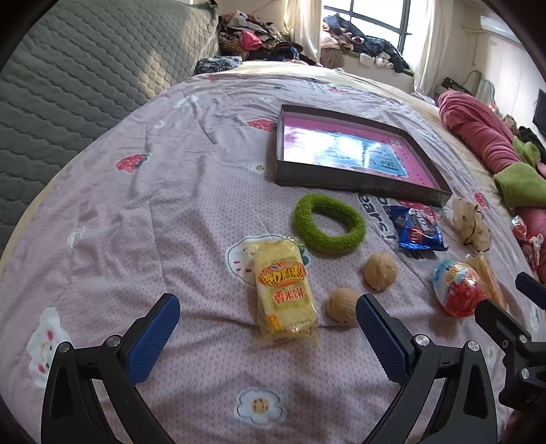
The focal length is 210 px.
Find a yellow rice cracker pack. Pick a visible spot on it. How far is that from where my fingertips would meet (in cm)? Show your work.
Where the fingertips would meet: at (269, 289), depth ≈ 13.1 cm
Yellow rice cracker pack: at (285, 296), depth ≈ 14.9 cm
Forward = object depth − fingertip depth = 14.9 − 13.1 = 1.8 cm
Right of the fingertips ≈ 1.2 cm
Down from the fingertips ≈ 1.1 cm
Straight-line distance = √(forward² + right² + down²) = √(1.8² + 1.2² + 1.1²) = 2.4 cm
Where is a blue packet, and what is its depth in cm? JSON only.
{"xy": [418, 230], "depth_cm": 20.3}
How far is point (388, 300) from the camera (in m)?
0.169
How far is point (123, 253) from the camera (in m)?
0.179
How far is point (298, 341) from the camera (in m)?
0.145
